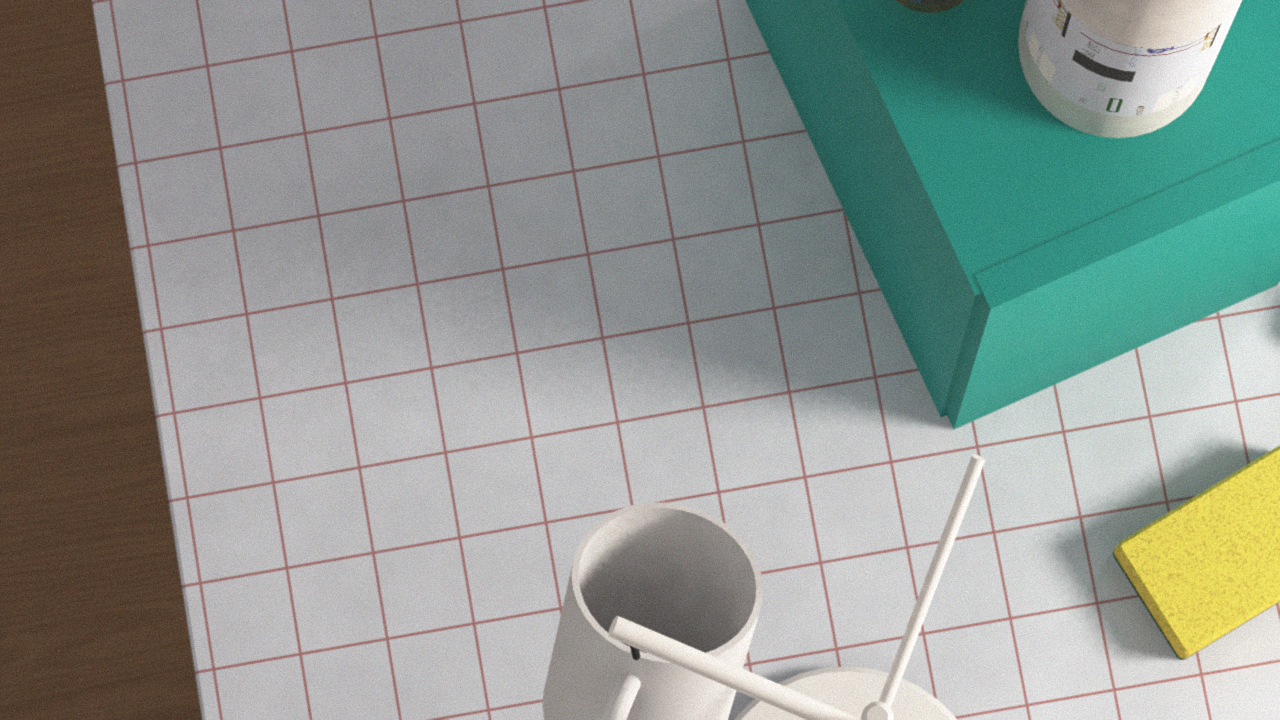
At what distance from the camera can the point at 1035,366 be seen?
6.703 ft

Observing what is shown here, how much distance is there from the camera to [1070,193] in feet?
5.989

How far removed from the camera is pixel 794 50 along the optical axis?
2.067 metres

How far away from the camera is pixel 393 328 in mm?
2150

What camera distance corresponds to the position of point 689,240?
7.070ft

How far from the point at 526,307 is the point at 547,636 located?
0.175 m

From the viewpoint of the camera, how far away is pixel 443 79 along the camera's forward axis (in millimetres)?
2174

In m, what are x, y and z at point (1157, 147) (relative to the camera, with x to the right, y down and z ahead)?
(0.233, -0.096, 1.829)

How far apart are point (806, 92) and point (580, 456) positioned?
226 mm

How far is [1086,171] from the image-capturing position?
5.995 ft

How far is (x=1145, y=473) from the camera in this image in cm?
212.6

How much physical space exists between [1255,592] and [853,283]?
10.47 inches

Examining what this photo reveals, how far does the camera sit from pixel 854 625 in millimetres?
2115

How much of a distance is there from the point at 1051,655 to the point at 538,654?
0.875 feet

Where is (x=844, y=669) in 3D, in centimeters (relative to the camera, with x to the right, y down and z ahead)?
(10.6, 16.0, 209.8)

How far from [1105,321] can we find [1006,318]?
15.3 cm

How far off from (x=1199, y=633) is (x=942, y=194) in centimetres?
36.6

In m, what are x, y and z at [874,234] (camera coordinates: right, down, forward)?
(0.120, -0.064, 2.073)

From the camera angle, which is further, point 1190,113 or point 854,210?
point 854,210

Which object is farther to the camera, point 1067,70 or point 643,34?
point 643,34
